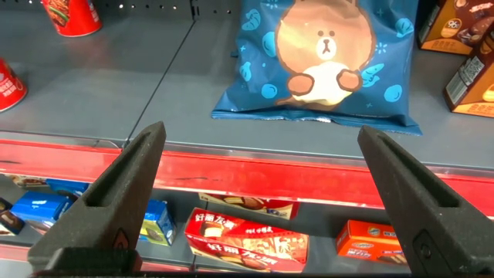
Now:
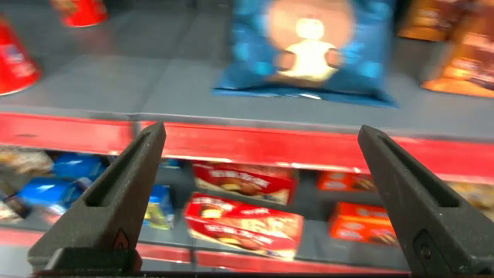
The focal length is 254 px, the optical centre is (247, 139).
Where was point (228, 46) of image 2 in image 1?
[230, 62]
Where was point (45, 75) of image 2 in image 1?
[29, 93]
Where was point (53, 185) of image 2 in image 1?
[46, 201]
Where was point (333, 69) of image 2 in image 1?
[347, 93]
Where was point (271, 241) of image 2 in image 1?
[275, 262]
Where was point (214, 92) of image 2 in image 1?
[213, 114]
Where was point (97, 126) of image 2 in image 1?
[84, 153]
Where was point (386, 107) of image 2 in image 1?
[408, 134]
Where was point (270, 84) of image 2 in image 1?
[276, 107]
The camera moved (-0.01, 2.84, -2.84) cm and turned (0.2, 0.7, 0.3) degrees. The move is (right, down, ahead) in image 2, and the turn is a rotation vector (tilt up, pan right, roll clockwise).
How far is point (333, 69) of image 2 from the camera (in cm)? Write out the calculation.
Same point in image 1: (347, 93)
Lens distortion: small
Without the rotation = (347, 93) rotated by (-0.2, -0.7, -0.3) degrees = (343, 94)
Disparity in y = 94 - 69 = 25 px
Pixels from centre = 94 - 139 = -45 px
Depth = (focal length * move down - pixels from centre * move ahead) / disparity = (254 * 2.84 - (-45) * (-2.84)) / 25 = (721.36 - 127.8) / 25 = 593.56 / 25 = 23.7 cm
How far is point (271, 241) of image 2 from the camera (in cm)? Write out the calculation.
Same point in image 1: (275, 262)
Lens distortion: small
Without the rotation = (275, 262) rotated by (-0.2, -0.7, -0.3) degrees = (273, 263)
Disparity in y = 263 - 241 = 22 px
Pixels from centre = 263 - 139 = 124 px
Depth = (focal length * move down - pixels from centre * move ahead) / disparity = (254 * 2.84 - 124 * (-2.84)) / 22 = (721.36 - (-352.16)) / 22 = 1073.52 / 22 = 48.8 cm
